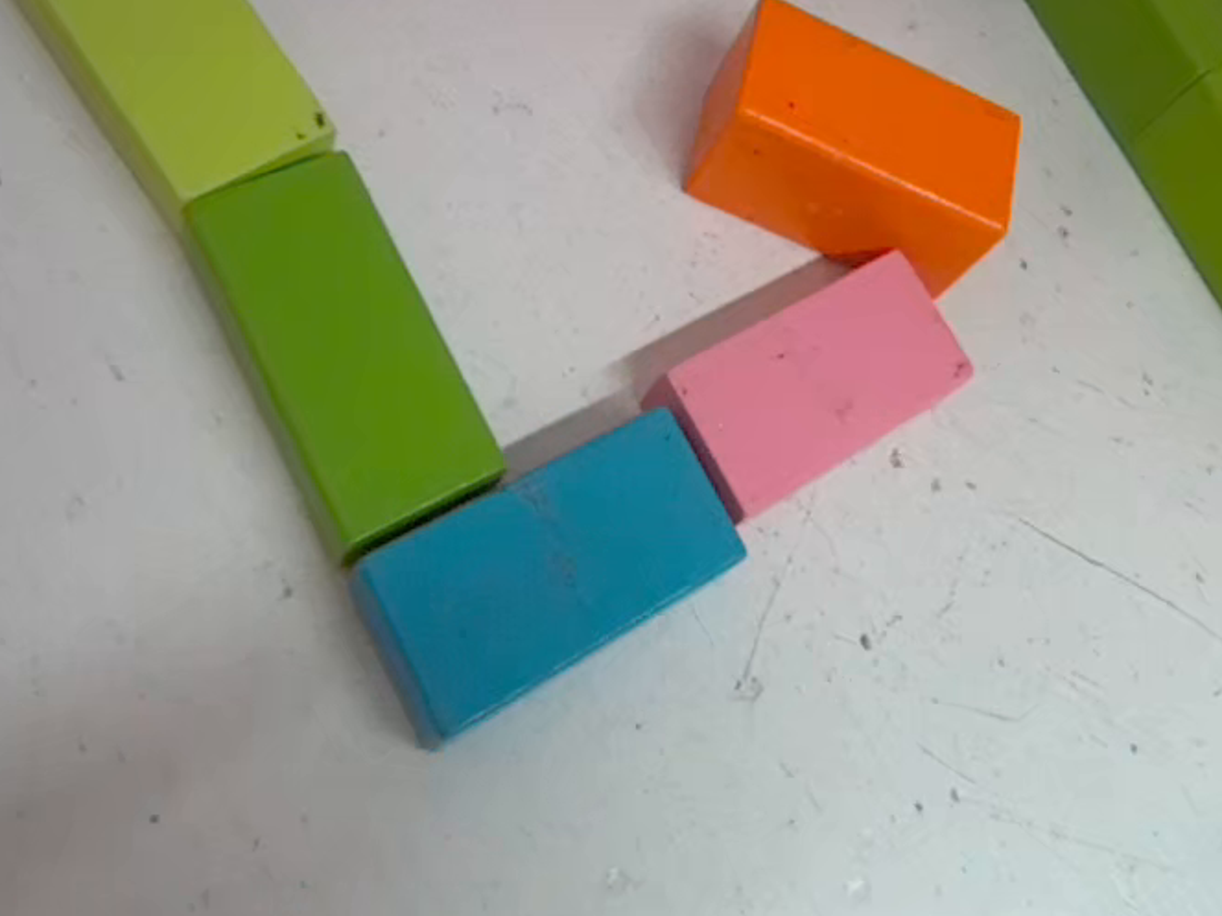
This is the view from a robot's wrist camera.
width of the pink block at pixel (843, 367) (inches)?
1.1 inches, roughly.

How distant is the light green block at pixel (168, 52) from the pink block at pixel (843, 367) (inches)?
The distance is about 5.1 inches.

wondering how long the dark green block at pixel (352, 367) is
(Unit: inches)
Roughly 2.4 inches.

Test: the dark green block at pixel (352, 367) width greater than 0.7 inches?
Yes

